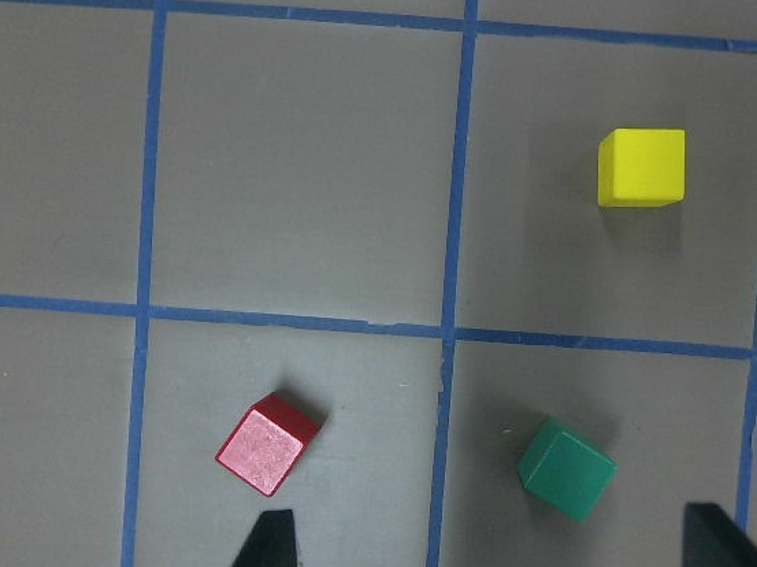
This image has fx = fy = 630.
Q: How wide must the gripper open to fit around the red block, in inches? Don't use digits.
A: Two inches.
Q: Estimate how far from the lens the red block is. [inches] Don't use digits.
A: Eighteen inches.
